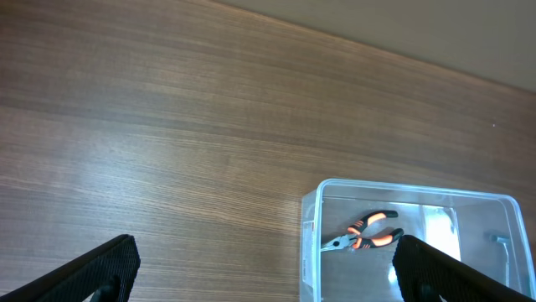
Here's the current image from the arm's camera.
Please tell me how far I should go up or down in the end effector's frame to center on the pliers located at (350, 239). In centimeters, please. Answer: Down: 23.3 centimeters.
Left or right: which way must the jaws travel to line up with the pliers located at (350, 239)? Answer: Right.
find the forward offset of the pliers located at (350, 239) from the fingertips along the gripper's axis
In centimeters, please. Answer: Approximately 24.5 centimeters.
